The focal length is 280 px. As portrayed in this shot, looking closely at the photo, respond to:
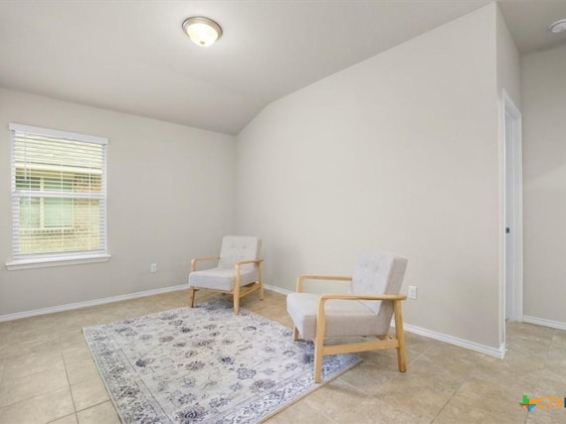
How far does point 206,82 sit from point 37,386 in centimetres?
327

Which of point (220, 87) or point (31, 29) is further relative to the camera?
point (220, 87)

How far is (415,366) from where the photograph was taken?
2054 mm

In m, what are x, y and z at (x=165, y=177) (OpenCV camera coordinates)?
(-1.71, -0.51, 4.12)

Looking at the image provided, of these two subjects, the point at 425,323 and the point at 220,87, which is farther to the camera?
the point at 220,87

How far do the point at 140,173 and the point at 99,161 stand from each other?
48 centimetres

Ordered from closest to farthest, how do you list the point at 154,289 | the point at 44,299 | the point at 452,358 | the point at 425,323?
the point at 452,358 < the point at 425,323 < the point at 44,299 < the point at 154,289

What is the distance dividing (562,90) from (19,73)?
5.31 meters

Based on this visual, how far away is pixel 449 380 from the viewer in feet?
6.15

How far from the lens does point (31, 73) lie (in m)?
2.87

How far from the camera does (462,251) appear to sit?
2365 mm

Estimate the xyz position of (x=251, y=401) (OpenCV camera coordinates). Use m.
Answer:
(-0.19, 1.13, 1.68)

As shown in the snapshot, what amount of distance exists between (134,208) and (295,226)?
2204mm

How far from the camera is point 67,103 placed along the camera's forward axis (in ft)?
11.0

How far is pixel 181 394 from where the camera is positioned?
175 cm

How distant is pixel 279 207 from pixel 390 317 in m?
2.35

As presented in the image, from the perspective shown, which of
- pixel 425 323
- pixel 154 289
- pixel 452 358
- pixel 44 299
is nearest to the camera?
pixel 452 358

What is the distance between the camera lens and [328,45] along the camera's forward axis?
279 centimetres

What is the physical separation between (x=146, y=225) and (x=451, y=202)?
3697mm

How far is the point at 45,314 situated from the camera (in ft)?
10.3

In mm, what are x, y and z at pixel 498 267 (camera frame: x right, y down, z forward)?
(1678, 433, 2180)

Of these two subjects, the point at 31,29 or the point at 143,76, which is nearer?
the point at 31,29

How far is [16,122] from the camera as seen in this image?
306 cm
